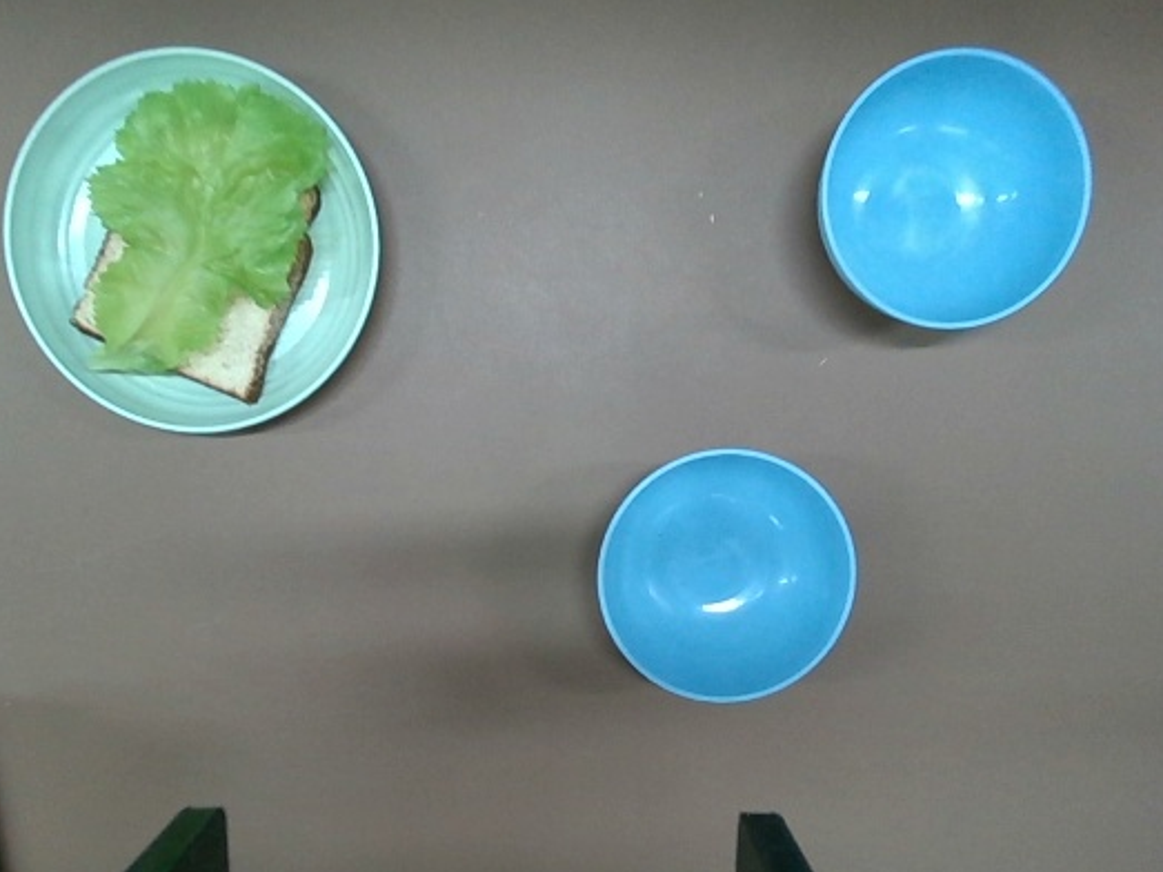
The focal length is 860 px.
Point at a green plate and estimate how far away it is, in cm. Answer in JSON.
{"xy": [52, 228], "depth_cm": 46.8}
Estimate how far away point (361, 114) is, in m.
0.470
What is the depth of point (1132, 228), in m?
0.474
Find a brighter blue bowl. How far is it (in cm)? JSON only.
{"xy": [957, 183], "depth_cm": 45.9}
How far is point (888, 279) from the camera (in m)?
0.462
